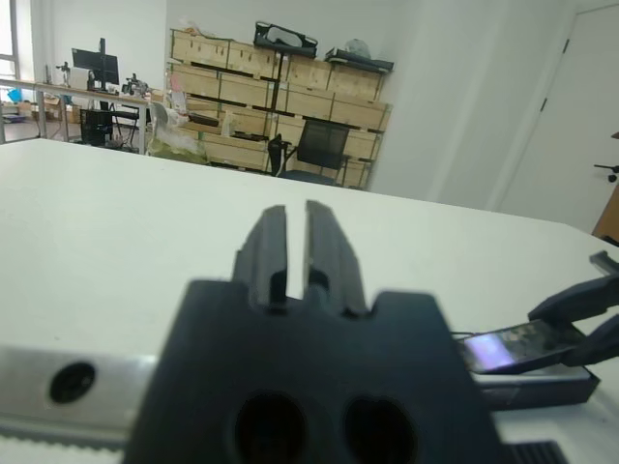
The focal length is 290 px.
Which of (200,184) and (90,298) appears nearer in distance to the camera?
(90,298)

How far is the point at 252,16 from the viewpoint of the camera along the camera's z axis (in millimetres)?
2595

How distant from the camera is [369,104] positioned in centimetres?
259.4

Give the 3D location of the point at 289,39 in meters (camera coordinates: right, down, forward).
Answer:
(-0.024, -1.665, 2.438)

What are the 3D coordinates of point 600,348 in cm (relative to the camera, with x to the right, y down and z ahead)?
(19.1, 7.2, 16.9)

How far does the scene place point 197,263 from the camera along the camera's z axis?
269 mm

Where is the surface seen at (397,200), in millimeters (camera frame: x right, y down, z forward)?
(253, -79, 684)

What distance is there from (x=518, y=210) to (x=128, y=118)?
4.12 meters

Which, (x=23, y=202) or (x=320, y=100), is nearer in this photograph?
(x=23, y=202)

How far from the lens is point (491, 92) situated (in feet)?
7.38

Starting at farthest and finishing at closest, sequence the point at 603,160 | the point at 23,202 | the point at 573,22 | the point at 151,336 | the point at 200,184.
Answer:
1. the point at 573,22
2. the point at 603,160
3. the point at 200,184
4. the point at 23,202
5. the point at 151,336

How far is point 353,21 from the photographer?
2.62 m

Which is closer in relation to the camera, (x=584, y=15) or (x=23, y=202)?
(x=23, y=202)

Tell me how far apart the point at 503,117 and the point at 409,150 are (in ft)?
2.47

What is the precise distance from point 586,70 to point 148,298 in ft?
9.74

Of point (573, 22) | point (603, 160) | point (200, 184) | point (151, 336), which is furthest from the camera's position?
point (573, 22)

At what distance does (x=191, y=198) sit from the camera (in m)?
0.44

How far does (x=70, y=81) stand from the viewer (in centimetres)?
295.1

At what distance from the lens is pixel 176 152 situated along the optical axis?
2.24 m

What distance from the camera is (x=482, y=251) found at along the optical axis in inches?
17.62

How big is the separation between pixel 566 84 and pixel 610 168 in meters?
0.81

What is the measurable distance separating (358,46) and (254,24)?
0.98 metres

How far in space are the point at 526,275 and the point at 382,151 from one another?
2.30 metres
